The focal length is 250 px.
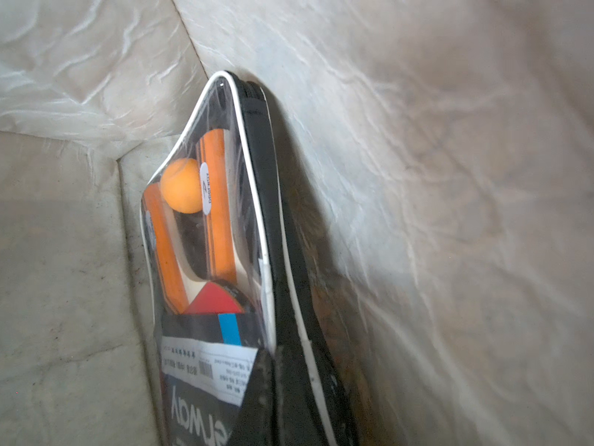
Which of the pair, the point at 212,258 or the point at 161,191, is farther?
the point at 161,191

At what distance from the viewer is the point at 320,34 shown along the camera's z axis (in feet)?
0.239

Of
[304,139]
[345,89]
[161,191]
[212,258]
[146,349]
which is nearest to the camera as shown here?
[345,89]

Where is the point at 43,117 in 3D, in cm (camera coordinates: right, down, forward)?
(-15.1, -5.9, 13.6)

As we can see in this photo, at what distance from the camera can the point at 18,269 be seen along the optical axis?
0.159m

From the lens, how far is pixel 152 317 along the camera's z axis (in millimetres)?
191

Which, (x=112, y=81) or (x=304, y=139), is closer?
(x=304, y=139)

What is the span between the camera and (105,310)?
0.592 feet

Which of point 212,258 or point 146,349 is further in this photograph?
point 146,349

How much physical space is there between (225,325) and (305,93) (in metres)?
0.099

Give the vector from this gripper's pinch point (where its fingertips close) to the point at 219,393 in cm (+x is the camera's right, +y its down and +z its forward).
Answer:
(-2.9, 2.5, 2.0)

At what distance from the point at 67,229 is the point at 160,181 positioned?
3.75 inches

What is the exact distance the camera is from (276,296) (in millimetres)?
91

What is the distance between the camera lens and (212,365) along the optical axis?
121mm

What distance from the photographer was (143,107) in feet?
0.524

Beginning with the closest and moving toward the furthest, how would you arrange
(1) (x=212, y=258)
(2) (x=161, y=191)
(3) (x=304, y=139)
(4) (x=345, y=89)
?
(4) (x=345, y=89)
(3) (x=304, y=139)
(1) (x=212, y=258)
(2) (x=161, y=191)

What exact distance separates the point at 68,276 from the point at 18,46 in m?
0.147

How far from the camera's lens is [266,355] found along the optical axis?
86mm

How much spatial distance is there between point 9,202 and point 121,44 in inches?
5.58

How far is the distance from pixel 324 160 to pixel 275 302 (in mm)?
54

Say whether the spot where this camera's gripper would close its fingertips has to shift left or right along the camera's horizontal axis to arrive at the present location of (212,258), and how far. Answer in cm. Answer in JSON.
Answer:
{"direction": "left", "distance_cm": 3.7}

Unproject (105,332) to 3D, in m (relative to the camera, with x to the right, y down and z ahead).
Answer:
(-0.144, 0.077, 0.176)

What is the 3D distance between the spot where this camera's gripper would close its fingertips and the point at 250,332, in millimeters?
16

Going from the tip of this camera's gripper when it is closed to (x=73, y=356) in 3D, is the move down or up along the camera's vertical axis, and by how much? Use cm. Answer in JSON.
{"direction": "down", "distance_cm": 3.8}

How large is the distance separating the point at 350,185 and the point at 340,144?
1.4 cm

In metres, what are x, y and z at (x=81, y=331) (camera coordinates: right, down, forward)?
(-0.157, 0.074, 0.170)

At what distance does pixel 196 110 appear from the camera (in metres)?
0.133
